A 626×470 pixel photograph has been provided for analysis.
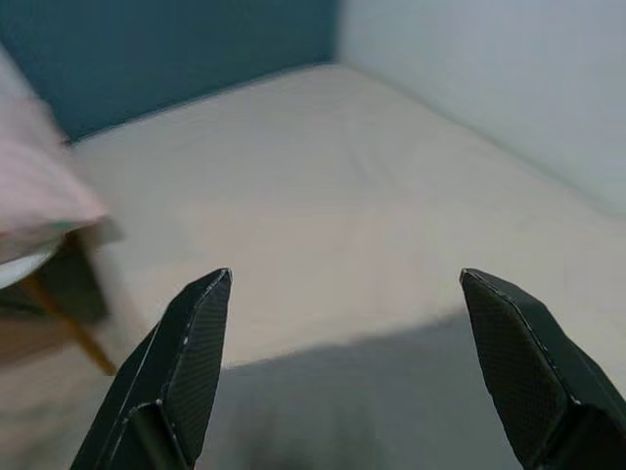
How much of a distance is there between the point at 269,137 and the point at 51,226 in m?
0.477

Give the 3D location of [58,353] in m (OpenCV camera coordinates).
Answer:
(-0.615, 0.297, 0.948)

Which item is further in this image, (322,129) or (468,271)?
(322,129)

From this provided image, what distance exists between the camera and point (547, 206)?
2.654ft

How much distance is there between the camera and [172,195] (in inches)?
30.74

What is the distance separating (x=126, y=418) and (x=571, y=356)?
0.079 metres

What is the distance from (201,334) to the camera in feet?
0.280

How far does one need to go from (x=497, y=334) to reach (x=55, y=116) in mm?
1059

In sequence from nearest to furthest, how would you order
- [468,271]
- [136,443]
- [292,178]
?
[136,443] → [468,271] → [292,178]

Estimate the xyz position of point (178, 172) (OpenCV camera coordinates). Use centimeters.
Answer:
(-28.0, -12.1, 82.1)

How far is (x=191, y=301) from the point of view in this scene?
8.8 centimetres

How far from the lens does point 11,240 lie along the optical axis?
625 millimetres

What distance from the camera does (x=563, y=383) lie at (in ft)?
0.225

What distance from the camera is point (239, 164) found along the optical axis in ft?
2.766

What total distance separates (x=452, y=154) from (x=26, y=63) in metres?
0.934

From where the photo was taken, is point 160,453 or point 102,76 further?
point 102,76

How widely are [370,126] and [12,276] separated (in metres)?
0.787

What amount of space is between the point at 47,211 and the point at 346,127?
64.4 centimetres

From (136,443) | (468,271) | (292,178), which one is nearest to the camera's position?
(136,443)

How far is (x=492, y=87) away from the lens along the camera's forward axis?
0.879 metres

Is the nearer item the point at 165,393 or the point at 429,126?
the point at 165,393

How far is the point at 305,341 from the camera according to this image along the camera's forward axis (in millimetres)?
522

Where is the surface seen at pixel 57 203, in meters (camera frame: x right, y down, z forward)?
(-0.379, -0.041, 0.582)
